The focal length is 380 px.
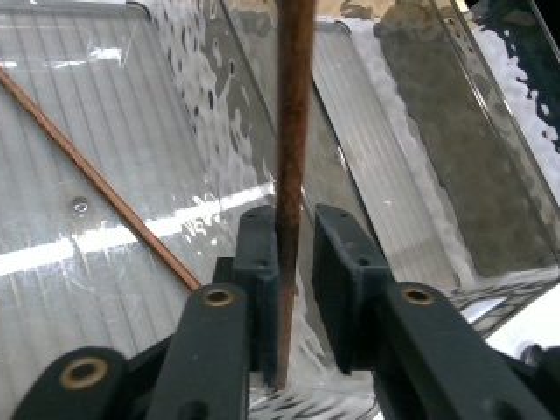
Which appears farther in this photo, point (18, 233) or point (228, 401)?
point (18, 233)

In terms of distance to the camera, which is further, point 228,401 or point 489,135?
point 489,135

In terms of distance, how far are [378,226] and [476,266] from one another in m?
0.084

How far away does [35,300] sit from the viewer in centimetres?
16.4

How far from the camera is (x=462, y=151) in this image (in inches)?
11.63

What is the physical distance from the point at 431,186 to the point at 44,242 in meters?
0.281

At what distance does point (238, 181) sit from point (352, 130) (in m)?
0.145

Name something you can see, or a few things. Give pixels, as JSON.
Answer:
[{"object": "thin brown wooden chopstick", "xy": [293, 175]}]

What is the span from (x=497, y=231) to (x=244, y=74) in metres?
0.219

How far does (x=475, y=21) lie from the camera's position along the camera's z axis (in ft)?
1.387

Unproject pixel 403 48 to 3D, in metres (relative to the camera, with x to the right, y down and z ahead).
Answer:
(0.105, -0.139, 0.329)

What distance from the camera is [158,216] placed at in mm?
205

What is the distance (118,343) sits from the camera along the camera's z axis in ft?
0.574

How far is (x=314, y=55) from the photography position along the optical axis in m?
0.316

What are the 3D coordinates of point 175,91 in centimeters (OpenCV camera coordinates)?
(-6.6, -7.5, 23.6)

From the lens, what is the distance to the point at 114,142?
8.10 inches

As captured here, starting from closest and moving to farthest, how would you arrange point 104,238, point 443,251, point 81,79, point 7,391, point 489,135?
point 7,391 < point 104,238 < point 81,79 < point 489,135 < point 443,251

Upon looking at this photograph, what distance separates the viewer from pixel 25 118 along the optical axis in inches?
7.33
